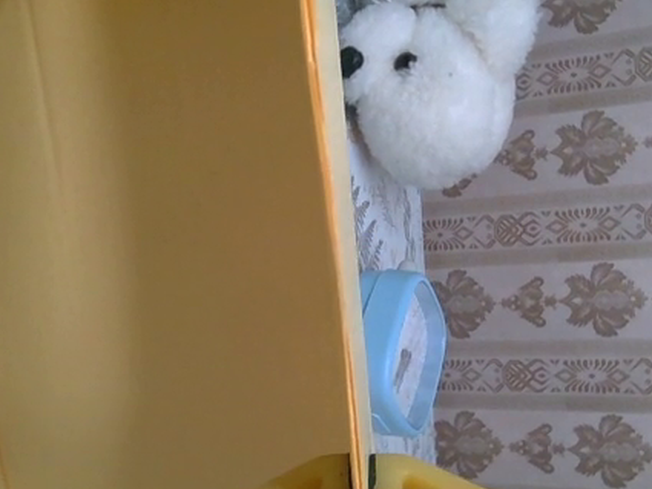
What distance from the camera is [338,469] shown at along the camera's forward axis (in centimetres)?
8.2

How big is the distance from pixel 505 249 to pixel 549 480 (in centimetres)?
22.7

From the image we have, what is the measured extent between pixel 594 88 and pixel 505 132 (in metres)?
0.231

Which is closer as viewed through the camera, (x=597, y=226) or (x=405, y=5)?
(x=405, y=5)

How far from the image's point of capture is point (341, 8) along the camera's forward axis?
15.70 inches

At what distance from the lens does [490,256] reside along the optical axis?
0.582 metres

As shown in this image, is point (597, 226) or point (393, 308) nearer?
point (393, 308)

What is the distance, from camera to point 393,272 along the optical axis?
363mm

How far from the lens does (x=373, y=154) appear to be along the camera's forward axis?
400 mm

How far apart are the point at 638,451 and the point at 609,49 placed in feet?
1.215

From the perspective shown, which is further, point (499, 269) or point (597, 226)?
point (499, 269)

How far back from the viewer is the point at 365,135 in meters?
0.391

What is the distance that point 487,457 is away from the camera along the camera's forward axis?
1.909 ft

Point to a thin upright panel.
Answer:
(135,229)

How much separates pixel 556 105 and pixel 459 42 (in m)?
0.253

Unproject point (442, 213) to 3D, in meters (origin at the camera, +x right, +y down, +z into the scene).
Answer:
(0.118, -0.031, 0.600)

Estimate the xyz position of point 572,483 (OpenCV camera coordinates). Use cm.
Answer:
(23.4, 22.7, 55.0)

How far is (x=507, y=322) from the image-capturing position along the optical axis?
1.887 ft
